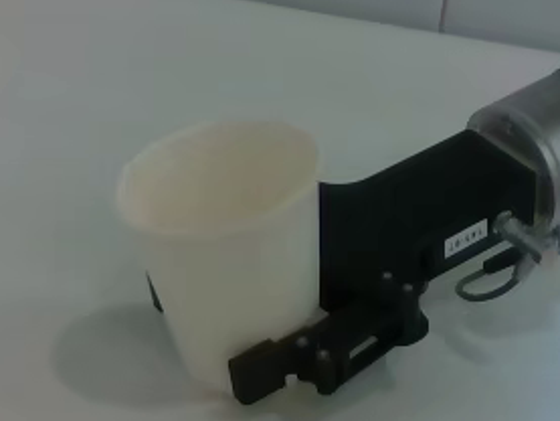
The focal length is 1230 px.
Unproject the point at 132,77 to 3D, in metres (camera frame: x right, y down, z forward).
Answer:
(-0.086, -0.077, 0.720)

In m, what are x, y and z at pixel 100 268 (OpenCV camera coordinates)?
(-0.075, 0.024, 0.515)

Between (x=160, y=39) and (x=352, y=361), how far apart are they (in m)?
0.403

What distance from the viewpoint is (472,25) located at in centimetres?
85.4

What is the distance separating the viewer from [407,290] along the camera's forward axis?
435 millimetres

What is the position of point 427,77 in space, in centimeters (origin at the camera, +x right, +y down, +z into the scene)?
(9.3, -8.3, 78.2)

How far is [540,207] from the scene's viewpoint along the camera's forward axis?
466mm

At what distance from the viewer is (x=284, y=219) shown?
0.399m

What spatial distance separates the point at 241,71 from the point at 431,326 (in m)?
0.292

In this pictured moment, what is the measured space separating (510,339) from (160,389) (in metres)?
0.152

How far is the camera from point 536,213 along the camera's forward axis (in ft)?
1.539

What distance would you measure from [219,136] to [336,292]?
70mm

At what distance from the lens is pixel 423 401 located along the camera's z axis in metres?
0.456

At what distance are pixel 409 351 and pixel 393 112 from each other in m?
0.260

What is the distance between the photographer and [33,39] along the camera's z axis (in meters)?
0.755

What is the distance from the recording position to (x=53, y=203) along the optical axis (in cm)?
56.4

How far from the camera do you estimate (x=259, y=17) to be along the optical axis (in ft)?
2.783

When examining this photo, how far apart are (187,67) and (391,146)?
0.473ft
